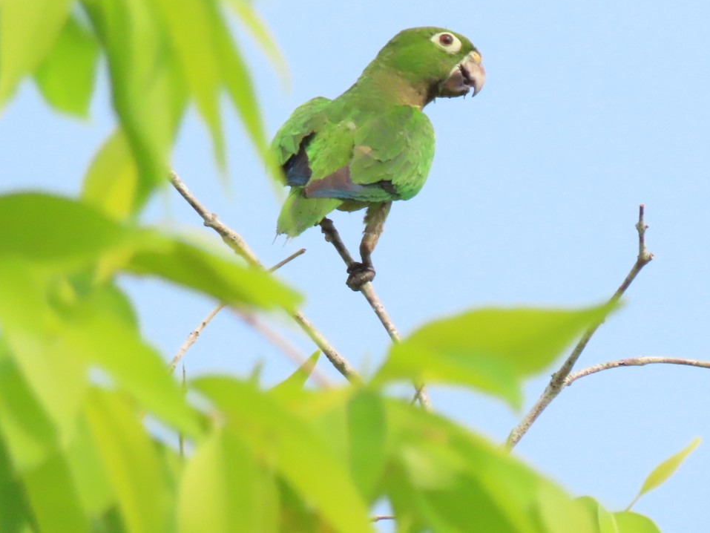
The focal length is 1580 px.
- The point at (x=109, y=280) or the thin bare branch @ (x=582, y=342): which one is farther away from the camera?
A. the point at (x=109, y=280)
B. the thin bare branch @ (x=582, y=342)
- B
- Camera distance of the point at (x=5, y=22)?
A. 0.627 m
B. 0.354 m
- A
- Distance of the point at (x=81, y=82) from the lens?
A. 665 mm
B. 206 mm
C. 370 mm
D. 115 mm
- A
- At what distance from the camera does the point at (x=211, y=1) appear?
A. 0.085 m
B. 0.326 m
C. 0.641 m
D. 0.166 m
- C
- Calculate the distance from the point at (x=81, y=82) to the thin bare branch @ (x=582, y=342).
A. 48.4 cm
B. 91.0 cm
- A
